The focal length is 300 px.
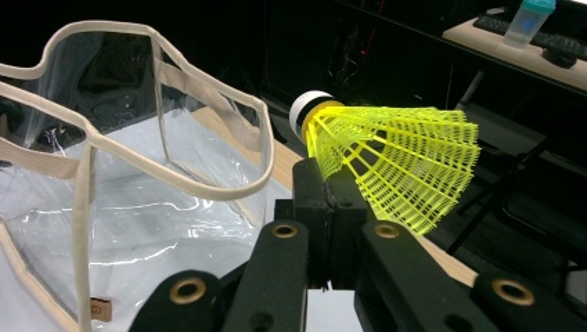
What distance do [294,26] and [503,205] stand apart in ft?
4.04

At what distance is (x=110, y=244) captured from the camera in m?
0.36

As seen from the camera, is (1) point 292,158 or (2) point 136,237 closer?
(2) point 136,237

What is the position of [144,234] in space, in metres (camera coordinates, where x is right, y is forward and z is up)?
(-0.188, 0.380, -0.088)

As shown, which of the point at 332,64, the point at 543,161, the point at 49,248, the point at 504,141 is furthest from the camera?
the point at 332,64

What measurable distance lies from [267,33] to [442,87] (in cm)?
95.6

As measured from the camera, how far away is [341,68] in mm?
1808

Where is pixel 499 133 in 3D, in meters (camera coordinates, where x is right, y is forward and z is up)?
(0.939, 1.362, 0.146)

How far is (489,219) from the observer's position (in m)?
1.36

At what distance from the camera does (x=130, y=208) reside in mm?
405

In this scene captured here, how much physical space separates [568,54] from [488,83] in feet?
1.43

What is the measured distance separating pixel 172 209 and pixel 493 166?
1.78 metres

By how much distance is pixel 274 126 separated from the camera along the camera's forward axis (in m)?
1.66

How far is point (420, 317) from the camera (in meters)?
0.05

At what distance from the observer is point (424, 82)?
5.439ft

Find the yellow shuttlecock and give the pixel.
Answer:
[386, 161]

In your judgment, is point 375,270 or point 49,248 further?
point 49,248

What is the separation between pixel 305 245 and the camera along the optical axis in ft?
0.22
